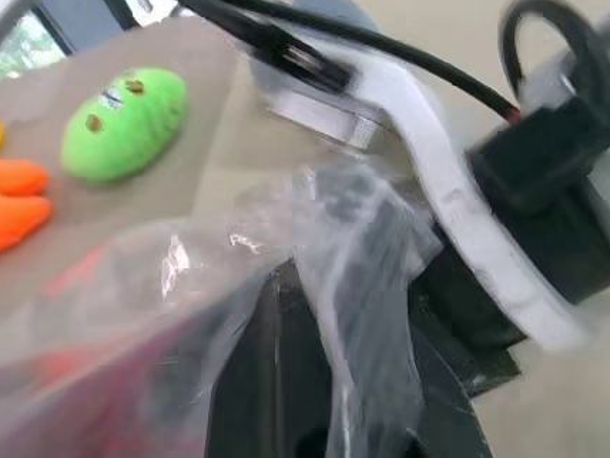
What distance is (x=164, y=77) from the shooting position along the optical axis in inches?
15.68

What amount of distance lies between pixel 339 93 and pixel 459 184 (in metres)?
0.040

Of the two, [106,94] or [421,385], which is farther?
[106,94]

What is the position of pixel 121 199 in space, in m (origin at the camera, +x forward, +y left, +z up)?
(0.378, 0.125, 0.020)

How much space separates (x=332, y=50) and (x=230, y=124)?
0.252 meters

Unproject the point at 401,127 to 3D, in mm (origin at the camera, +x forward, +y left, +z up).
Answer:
(124, -21, 22)

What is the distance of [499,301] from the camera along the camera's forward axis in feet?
0.394

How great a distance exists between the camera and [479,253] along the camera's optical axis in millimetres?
119

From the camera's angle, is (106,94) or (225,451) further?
(106,94)

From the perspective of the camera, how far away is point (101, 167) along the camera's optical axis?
14.97 inches

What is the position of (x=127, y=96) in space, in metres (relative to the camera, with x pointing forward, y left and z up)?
(0.379, 0.121, 0.090)

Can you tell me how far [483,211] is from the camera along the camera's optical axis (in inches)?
4.70

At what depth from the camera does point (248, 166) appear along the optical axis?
34.7 cm

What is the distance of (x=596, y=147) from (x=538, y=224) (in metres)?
0.020

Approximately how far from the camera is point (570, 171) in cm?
11.4

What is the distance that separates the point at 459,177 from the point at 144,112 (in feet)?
0.990

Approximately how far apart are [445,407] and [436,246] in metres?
0.062

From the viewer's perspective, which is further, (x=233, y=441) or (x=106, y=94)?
(x=106, y=94)

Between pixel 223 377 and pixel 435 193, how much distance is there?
0.068m

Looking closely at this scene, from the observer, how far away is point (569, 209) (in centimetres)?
12.3

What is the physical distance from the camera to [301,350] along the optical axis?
0.070 meters
